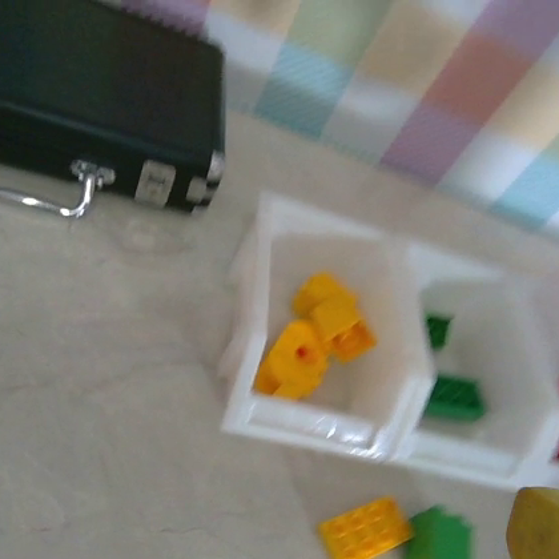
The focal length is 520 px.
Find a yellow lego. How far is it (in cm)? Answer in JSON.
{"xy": [372, 529], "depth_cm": 35.0}
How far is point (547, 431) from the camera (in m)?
0.38
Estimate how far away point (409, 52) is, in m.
0.57
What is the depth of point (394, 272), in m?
0.41
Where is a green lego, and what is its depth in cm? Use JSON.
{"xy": [439, 549], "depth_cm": 33.7}
